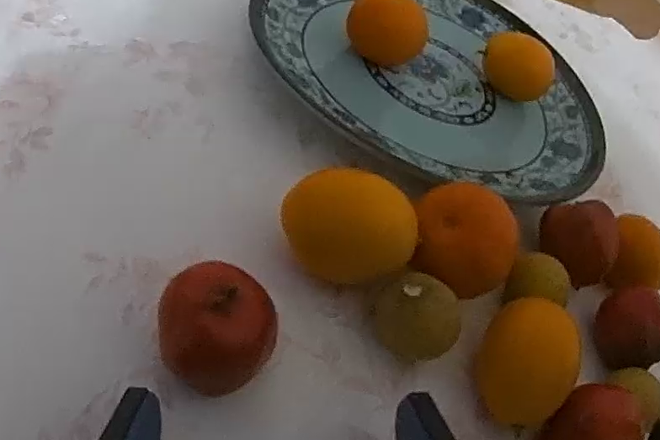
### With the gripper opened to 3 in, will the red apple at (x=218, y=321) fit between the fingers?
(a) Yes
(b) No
(a)

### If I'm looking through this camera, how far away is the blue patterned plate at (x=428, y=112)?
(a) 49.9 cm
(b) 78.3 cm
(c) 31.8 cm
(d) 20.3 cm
(d)

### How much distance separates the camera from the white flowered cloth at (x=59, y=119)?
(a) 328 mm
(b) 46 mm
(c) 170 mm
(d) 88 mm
(c)

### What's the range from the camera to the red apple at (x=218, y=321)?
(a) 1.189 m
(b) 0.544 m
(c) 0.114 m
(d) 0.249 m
(c)

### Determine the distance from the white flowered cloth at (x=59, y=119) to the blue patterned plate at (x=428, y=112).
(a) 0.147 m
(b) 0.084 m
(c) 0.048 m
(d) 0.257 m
(a)

